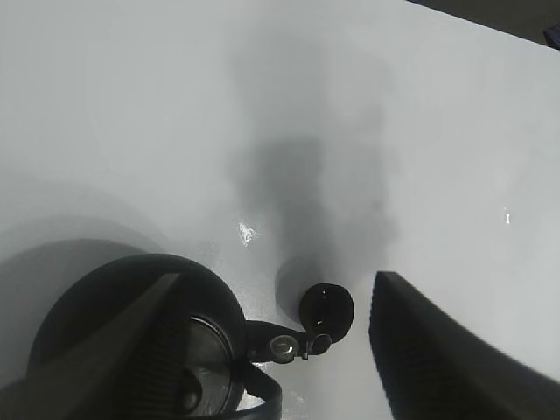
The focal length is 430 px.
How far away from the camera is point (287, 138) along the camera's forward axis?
405 millimetres

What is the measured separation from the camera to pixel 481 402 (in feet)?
0.205

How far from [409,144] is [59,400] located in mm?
478

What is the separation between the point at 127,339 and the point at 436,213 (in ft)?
1.574

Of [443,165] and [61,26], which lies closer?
[61,26]

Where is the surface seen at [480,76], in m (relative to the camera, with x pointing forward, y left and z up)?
(0.580, -0.270, 0.152)

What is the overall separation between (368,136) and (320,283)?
168mm

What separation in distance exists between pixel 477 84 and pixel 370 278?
0.546 meters

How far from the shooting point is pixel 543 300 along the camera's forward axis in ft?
2.032

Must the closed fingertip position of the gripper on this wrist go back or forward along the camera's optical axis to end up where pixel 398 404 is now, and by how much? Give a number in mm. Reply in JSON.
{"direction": "back", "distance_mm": 37}

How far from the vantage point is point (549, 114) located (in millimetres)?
669

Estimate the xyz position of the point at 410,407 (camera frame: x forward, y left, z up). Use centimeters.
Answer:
(7.7, -2.3, -3.8)

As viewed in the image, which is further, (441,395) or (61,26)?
(61,26)

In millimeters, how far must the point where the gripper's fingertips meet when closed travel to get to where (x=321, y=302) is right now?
276

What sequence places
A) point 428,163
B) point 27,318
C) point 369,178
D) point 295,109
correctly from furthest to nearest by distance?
point 428,163 → point 369,178 → point 295,109 → point 27,318

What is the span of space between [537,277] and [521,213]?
0.094 m

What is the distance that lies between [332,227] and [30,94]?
0.278 meters

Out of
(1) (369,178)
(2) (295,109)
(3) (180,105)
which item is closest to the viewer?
(3) (180,105)

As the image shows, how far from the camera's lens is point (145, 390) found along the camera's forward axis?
0.072 m

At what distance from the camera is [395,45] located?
493 mm

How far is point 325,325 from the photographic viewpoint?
0.377 metres

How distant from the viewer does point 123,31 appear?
33.0 cm

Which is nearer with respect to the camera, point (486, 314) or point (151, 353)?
point (151, 353)

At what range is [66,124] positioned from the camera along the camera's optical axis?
30.4cm

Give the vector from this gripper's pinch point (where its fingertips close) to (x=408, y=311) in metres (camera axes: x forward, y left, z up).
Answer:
(-0.027, -0.028, 0.006)

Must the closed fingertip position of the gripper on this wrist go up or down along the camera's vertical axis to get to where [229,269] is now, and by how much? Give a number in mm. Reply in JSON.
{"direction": "down", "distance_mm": 34}

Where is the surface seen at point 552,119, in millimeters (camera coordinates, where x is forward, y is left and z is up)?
(675, -425, 111)
